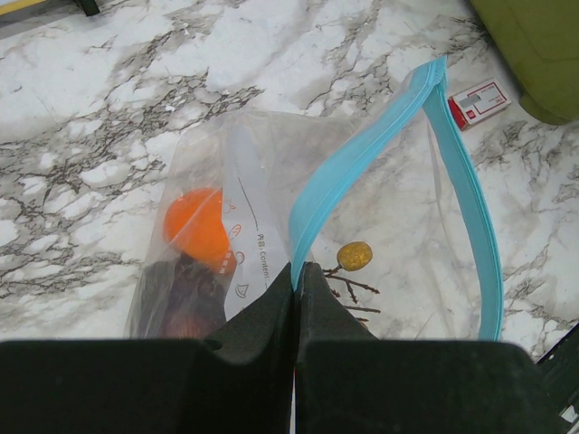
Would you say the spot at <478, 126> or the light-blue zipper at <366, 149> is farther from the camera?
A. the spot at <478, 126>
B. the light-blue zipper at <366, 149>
A

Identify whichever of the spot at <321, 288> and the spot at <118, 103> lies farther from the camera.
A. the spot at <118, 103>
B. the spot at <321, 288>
A

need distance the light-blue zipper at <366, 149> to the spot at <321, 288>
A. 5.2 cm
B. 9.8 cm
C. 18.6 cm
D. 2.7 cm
A

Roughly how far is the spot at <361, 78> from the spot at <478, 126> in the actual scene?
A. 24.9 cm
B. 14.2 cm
B

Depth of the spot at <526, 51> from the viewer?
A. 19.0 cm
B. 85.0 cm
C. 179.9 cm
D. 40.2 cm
D

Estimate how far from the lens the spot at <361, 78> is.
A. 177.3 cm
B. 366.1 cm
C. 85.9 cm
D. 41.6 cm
D

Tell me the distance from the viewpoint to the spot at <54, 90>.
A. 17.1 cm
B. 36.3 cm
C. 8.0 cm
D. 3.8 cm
B

